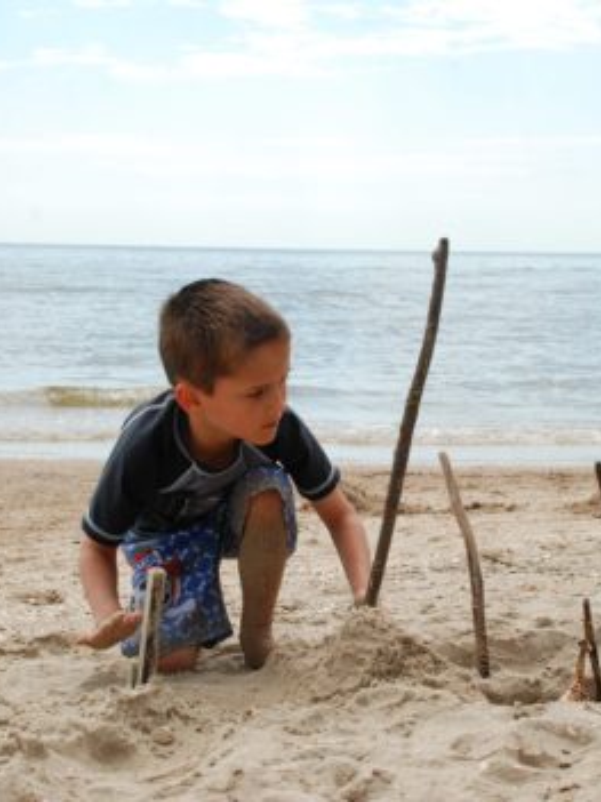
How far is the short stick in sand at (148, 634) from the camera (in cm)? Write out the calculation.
Edge pixels: (158, 567), (142, 685)
Actual size: about 28.5 cm
Size in the image = sqrt((158 - 142)^2 + (685 - 567)^2) = 119 px
Focal length: about 1360 px
Depth = focal length * actual size / size in the image = 1360 * 28.5 / 119 = 325.7 cm
